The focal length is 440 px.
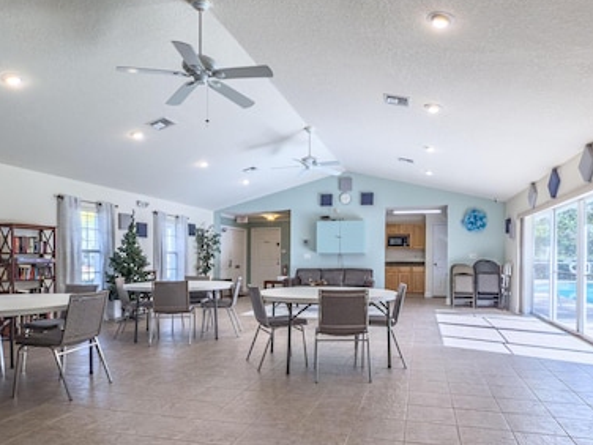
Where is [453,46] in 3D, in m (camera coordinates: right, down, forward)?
(1.14, -1.26, 3.18)

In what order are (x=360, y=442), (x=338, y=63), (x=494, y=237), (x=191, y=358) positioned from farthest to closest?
(x=494, y=237)
(x=191, y=358)
(x=338, y=63)
(x=360, y=442)

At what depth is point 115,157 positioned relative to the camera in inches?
264

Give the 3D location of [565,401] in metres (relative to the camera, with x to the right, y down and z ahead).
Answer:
(2.06, 1.37, 3.30)

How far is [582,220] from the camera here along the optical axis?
5627 millimetres

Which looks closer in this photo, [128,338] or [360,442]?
[360,442]

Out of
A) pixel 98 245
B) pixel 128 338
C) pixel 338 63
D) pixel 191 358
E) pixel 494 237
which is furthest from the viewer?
pixel 494 237

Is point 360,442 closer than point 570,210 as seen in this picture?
Yes

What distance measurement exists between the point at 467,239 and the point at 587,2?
831 cm

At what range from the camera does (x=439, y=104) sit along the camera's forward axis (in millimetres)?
4557

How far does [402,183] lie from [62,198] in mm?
7210

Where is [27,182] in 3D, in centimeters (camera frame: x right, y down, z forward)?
(-382, -57, 650)

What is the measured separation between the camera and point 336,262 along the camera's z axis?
36.4 feet

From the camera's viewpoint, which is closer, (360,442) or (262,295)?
(360,442)

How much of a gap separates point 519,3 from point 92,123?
474cm

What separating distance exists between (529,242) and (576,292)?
253cm

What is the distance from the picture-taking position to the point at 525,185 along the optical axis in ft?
25.5

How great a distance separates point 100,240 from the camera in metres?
7.81

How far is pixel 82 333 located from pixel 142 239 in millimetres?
5579

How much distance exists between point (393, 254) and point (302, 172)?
4.29 meters

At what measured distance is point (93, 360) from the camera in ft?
15.6

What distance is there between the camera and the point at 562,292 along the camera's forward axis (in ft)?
22.1

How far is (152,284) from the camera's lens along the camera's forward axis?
237 inches
